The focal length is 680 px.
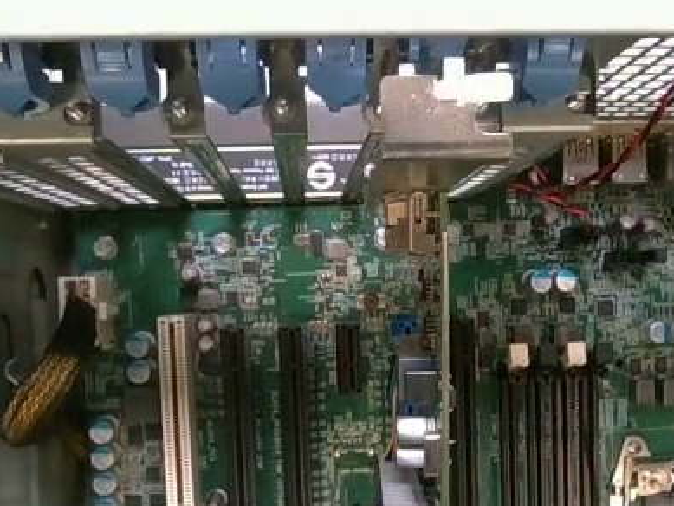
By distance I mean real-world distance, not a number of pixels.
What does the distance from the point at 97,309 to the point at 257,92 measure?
0.123 m

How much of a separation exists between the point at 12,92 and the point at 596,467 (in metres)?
0.223

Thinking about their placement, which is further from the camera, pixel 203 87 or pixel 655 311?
pixel 655 311

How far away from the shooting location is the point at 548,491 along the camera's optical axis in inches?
9.73

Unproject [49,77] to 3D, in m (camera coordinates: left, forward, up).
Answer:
(0.055, 0.136, 0.034)

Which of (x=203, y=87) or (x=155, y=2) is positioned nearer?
(x=155, y=2)

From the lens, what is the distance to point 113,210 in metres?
0.247

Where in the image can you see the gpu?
(418, 420)

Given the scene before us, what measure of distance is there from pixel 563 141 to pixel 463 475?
0.141 meters

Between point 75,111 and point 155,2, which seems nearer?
point 155,2

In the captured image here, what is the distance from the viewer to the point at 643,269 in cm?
25.5

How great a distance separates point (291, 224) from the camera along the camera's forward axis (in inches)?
9.88

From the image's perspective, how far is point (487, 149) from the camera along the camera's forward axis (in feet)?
0.454

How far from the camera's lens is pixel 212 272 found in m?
0.248

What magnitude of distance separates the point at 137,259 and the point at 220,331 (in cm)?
4.0

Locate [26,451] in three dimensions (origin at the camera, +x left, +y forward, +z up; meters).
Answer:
(0.097, 0.210, -0.062)

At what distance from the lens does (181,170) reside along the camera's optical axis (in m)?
0.180

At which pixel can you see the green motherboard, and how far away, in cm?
(324,290), 24.9 cm

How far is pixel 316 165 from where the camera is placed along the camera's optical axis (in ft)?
0.607
